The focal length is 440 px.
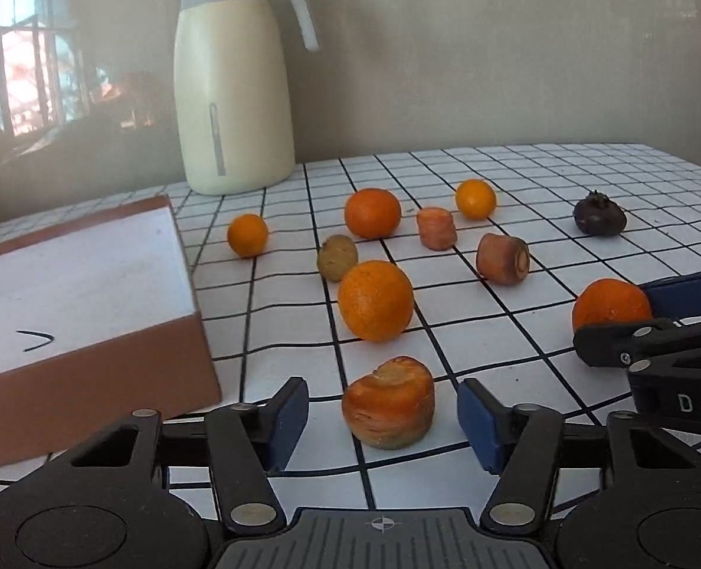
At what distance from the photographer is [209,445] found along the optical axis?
0.273 ft

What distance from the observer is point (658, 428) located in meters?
0.08

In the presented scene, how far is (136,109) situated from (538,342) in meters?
0.59

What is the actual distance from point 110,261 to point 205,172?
6.70 inches

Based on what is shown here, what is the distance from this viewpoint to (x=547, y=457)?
0.07m

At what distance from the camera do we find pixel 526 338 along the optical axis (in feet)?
0.69

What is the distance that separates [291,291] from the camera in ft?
0.90

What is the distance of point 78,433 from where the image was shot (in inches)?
6.32

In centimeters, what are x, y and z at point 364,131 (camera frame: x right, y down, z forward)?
(1.8, -21.6, 59.9)

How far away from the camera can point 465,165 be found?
0.51 metres

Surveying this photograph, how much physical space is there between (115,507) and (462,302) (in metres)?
0.21

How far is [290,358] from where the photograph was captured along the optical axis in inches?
8.42

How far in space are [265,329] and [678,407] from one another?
0.654ft

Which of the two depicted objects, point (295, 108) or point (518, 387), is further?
point (295, 108)

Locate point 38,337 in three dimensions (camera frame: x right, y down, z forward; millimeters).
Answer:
(-210, 36, 240)

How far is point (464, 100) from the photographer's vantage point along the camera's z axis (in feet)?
1.95

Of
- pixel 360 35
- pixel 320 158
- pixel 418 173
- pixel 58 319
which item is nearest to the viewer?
pixel 58 319

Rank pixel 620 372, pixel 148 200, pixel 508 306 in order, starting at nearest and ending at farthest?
pixel 620 372
pixel 508 306
pixel 148 200

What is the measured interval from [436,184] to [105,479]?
1.413ft

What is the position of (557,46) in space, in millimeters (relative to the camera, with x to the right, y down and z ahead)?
(319, -375, 564)

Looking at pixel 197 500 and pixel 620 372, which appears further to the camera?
pixel 620 372

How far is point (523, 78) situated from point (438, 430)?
607 mm

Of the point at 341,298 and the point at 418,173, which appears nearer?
the point at 341,298
